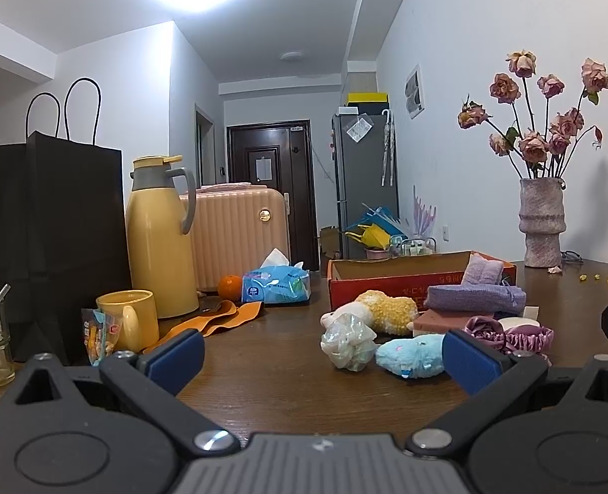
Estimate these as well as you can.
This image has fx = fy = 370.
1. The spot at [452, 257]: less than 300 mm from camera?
no
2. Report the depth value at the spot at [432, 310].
~512 mm
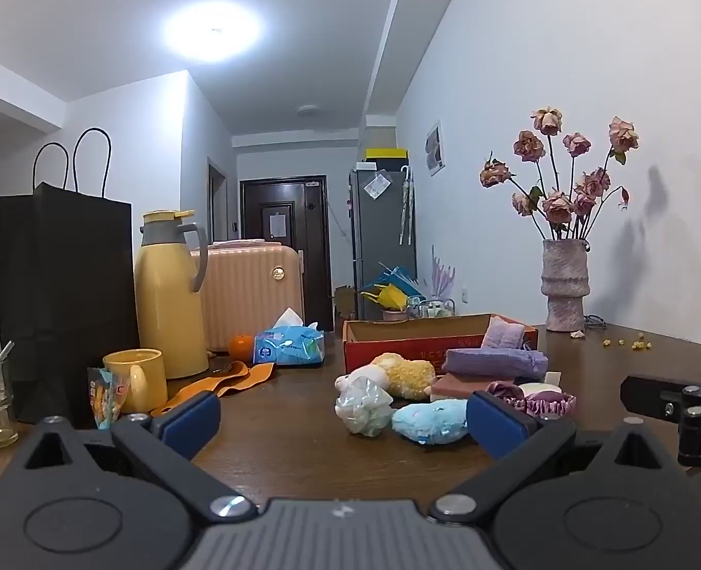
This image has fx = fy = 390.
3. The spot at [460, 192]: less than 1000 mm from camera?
no
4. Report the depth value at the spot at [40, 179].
~2710 mm
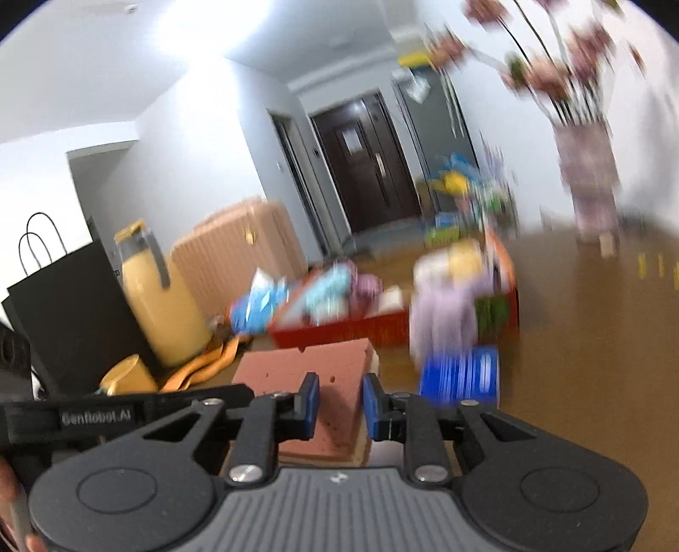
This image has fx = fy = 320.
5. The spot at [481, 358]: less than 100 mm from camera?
no
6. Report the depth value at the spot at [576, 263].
~417 mm
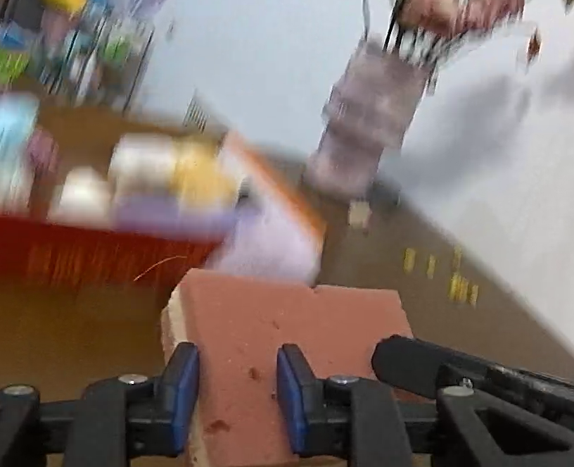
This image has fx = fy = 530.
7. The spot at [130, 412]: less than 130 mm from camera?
yes
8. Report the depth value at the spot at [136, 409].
~96 mm
